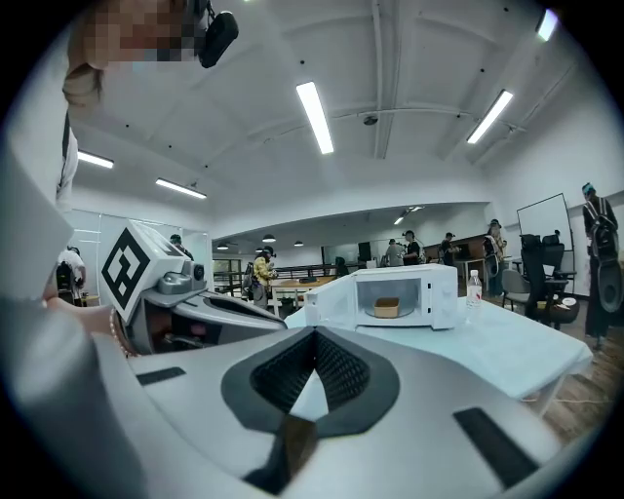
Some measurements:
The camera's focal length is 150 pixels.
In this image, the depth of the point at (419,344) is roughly 40.8 cm.
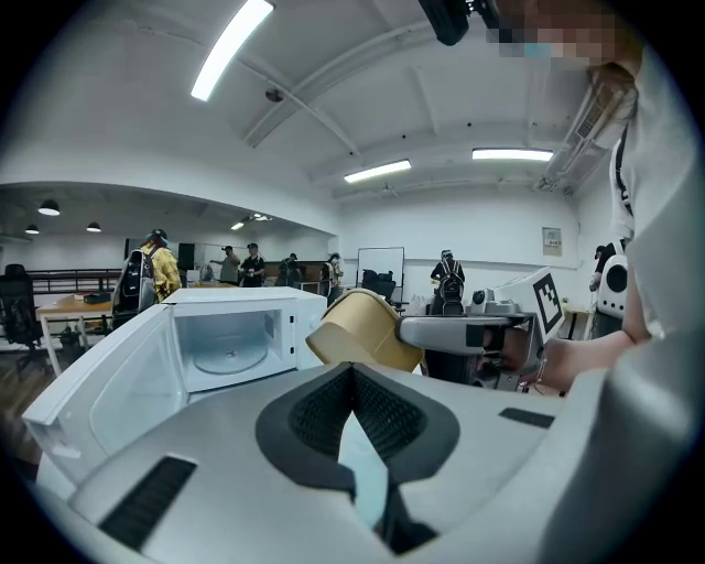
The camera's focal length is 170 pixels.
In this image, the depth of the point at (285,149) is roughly 252.5 cm.
